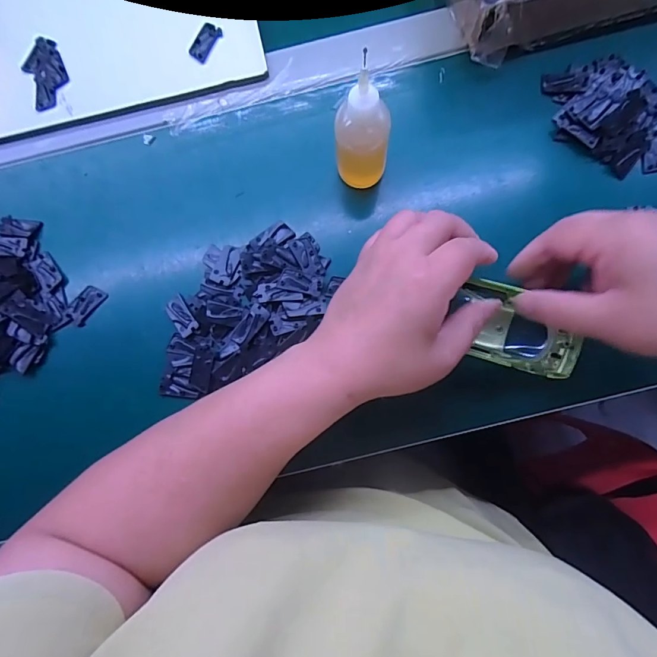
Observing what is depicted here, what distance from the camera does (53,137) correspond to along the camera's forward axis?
14.43 inches

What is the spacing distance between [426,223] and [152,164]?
237 millimetres

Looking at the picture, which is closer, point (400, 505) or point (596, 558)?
point (400, 505)

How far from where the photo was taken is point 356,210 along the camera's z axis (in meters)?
0.345

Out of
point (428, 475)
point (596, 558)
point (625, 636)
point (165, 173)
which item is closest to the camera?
point (625, 636)

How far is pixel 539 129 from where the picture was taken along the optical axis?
0.343 meters

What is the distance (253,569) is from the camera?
0.203 meters

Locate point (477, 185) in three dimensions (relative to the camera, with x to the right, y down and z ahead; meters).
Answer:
(0.120, -0.115, 0.341)

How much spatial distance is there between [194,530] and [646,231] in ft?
0.977

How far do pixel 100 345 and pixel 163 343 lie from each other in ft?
0.173

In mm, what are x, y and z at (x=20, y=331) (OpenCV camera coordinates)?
(-238, 3, 327)

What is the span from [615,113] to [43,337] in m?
0.474

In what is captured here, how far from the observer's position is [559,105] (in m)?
0.341

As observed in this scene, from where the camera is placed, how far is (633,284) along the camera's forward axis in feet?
0.757

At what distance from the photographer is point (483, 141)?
0.347m

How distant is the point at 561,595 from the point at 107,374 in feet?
1.099

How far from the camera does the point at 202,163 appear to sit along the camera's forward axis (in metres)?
0.352

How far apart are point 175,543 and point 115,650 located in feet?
0.228

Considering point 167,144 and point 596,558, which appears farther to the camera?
point 596,558

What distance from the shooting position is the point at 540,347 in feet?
1.010

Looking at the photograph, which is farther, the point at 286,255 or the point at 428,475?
the point at 428,475

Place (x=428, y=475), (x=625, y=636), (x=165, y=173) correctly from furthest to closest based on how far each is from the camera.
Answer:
(x=428, y=475)
(x=165, y=173)
(x=625, y=636)

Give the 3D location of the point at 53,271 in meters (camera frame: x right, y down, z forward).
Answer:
(-0.223, -0.047, 0.344)
